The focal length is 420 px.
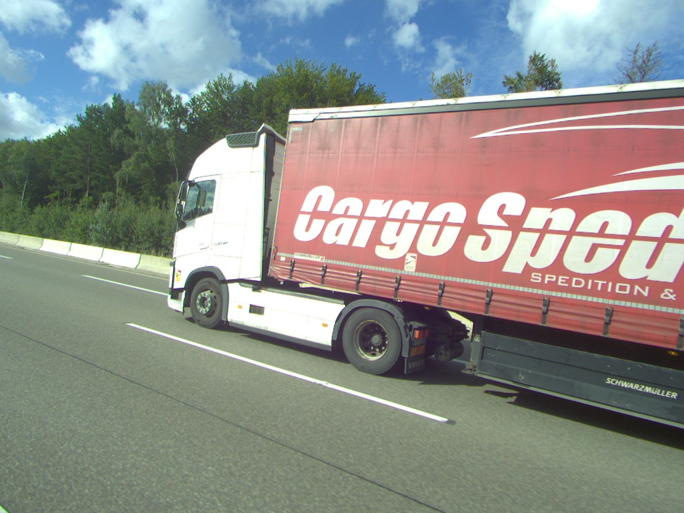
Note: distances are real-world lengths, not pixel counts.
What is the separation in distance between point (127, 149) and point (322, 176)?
5912 centimetres

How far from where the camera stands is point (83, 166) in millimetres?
65464

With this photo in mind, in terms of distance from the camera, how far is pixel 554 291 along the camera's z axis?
5.21 metres

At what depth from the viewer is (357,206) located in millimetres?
6709

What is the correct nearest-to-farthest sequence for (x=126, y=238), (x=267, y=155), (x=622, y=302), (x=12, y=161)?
(x=622, y=302) < (x=267, y=155) < (x=126, y=238) < (x=12, y=161)

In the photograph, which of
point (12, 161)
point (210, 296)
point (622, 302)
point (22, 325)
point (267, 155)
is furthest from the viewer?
point (12, 161)

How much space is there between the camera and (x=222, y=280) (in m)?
8.13

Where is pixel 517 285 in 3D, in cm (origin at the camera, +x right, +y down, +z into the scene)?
(225, 36, 545)

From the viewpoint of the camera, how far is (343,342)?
6.65 m

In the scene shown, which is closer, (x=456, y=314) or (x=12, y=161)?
(x=456, y=314)

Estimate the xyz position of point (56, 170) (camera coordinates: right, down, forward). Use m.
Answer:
(-46.89, -13.55, 68.62)

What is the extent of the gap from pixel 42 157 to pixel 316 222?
8940cm

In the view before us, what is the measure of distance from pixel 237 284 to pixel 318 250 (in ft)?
6.60

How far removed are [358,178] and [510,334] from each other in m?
3.22

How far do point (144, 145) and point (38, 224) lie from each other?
18699mm

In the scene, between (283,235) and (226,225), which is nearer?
(283,235)

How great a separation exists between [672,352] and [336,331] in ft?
14.1

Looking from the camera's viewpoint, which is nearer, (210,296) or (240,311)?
(240,311)

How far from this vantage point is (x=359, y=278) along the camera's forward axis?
21.5 ft

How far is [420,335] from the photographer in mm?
6265

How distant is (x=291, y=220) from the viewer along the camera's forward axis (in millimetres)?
7403

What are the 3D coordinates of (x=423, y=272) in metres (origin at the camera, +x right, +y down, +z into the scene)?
(1.17, 0.22, 6.05)

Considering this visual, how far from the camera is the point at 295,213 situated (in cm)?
737
